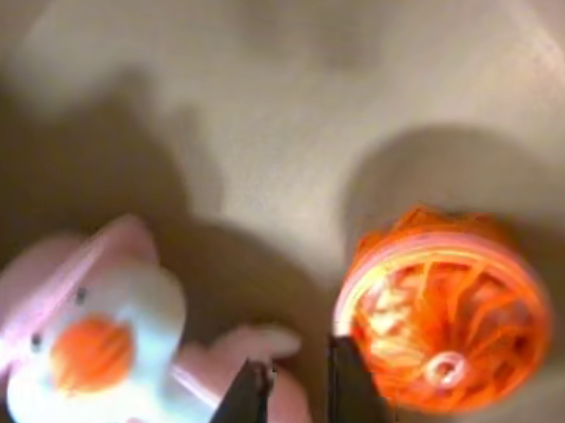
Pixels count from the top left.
Depth-wise, the spot at [297, 345] or the orange lattice ball near [442, 311]: which comes first? Tell me briefly.

The orange lattice ball near [442, 311].

How much distance separates the camera from the pink-and-white duck toy near [88, 337]? Tell me briefly.

I'd say 4.6 inches.

How far into the scene is the spot at [228, 134], counting from the camera? Tell me briefly.

About 5.5 inches from the camera.

The spot at [227, 259] is it farther from camera than the spot at [317, 113]? (Y/N)

Y.

For this image, determine the depth of the spot at [337, 291]. Tell me briefly.

Maybe 6.0 inches.

what is distance of the spot at [239, 157] to the camera
Tell me briefly.

I'd estimate 5.5 inches.

